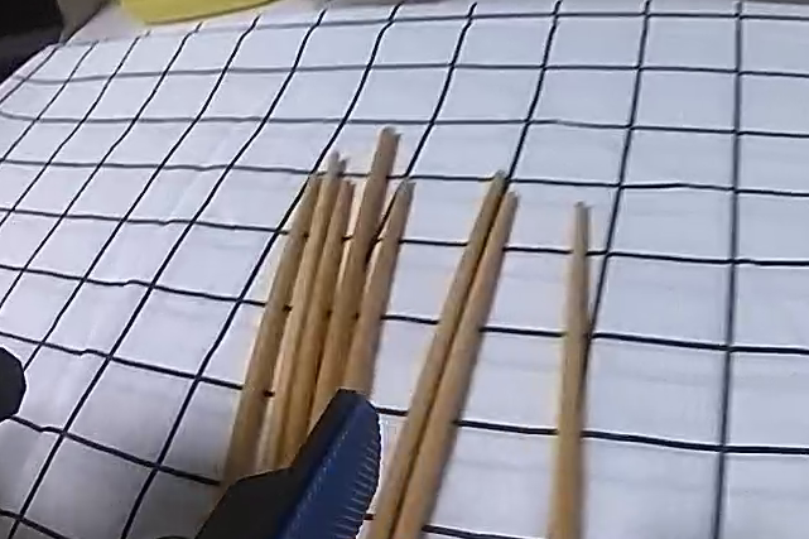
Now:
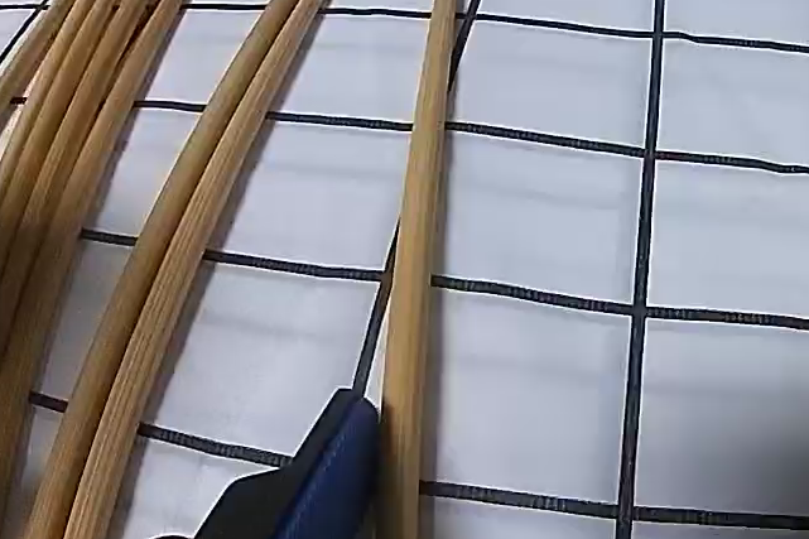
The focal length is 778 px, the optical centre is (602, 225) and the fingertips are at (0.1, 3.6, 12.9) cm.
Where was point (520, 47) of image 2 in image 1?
[640, 275]
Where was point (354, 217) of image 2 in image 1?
[536, 396]
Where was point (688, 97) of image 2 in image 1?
[752, 307]
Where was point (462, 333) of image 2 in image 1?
[611, 465]
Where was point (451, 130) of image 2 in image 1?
[592, 337]
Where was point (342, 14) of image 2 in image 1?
[519, 252]
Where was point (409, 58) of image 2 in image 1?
[566, 285]
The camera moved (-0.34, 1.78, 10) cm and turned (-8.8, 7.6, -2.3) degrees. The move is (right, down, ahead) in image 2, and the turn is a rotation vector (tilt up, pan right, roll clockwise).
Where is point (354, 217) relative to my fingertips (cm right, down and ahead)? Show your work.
Same point in image 1: (536, 396)
Lens distortion: too large to triangulate
Estimated depth ≈ 15.0 cm
Right of the camera ≈ -5.0 cm
Down from the camera ≈ -0.2 cm
From the fingertips = (right, down, depth) - fingertips = (-5.0, -0.2, 15.0) - (0.1, 3.6, 12.9) = (-5.1, -3.8, 2.1) cm
Would the fingertips close on that exact spot? no
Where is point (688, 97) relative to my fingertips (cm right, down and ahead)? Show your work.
Same point in image 1: (752, 307)
Lens distortion: small
With the camera's turn undone = (752, 307) rotated by (8.8, -7.6, 2.3) degrees = (645, 190)
Shift in y = 190 - 97 = 93 px
Pixels from centre = 190 - 225 = -35 px
Depth = (focal length × move down - pixels from centre × move ahead) / shift = (778 × 1.78 - (-35) × 10) / 93 = (1384.84 - (-350)) / 93 = 1734.84 / 93 = 18.7 cm
Right of the camera = (x - centre x) × depth / focal length = (688 - 602) × 18.7 / 778 = 2.1 cm
Down from the camera = (y - centre y) × depth / focal length = (97 - 225) × 18.7 / 778 = -3.1 cm
From the fingertips = (right, down, depth) - fingertips = (2.1, -3.1, 18.7) - (0.1, 3.6, 12.9) = (2.0, -6.7, 5.8) cm
Would the fingertips close on that exact spot? no
